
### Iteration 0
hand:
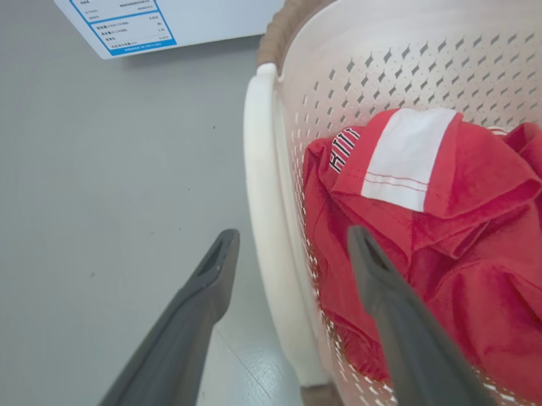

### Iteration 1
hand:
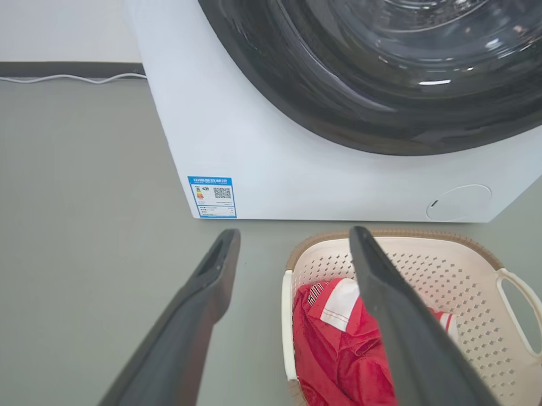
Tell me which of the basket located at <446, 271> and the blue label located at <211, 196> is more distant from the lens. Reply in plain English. The blue label is further.
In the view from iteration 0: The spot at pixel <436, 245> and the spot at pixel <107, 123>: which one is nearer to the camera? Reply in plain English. That would be the spot at pixel <436, 245>.
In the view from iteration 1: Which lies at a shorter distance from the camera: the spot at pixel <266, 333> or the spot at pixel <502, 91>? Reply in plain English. That would be the spot at pixel <502, 91>.
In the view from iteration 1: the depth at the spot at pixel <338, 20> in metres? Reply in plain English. It's roughly 0.240 m from the lens.
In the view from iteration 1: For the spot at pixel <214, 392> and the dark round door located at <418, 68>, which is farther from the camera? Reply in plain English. It would be the spot at pixel <214, 392>.
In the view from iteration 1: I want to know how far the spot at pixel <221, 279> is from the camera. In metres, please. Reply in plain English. The depth is 0.086 m.
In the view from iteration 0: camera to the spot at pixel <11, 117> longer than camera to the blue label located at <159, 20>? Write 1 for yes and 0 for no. 1
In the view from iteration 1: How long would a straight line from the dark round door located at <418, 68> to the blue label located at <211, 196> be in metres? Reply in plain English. That's roughly 0.342 m.
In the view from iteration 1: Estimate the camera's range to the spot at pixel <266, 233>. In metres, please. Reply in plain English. Estimated at 0.498 m.
